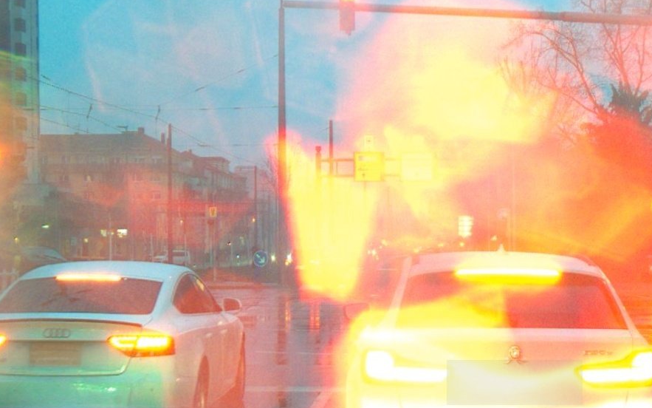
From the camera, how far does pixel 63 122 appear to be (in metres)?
8.82

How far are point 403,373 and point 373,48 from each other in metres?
67.1

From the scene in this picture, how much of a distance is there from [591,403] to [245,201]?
4710 cm

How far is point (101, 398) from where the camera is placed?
8569 millimetres

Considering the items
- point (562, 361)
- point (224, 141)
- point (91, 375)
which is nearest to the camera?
point (562, 361)

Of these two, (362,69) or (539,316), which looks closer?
(539,316)

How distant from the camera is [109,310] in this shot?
8.77 meters

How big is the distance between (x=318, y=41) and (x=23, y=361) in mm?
64572

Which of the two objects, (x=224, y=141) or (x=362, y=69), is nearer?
(x=224, y=141)

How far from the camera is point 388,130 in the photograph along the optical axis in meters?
72.8

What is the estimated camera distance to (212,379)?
905 cm

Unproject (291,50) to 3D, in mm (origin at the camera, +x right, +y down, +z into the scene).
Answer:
(-2019, -8717, 72500)

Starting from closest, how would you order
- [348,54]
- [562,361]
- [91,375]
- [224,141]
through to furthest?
[562,361] → [91,375] → [224,141] → [348,54]

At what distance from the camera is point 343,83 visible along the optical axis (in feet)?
239

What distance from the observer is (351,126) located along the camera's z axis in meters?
72.9

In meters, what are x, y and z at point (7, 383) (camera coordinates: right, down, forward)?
(-2.23, 1.20, 8.61)

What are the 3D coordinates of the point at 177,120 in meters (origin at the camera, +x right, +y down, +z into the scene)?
(-6.32, -3.42, 52.38)

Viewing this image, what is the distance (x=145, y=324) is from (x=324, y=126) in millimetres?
64354

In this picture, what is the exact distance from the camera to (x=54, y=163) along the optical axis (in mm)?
8757

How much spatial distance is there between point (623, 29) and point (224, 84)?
98.1 feet

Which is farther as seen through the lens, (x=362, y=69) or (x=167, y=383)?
(x=362, y=69)

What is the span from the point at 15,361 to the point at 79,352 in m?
0.46

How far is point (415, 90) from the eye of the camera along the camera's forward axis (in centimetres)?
7255
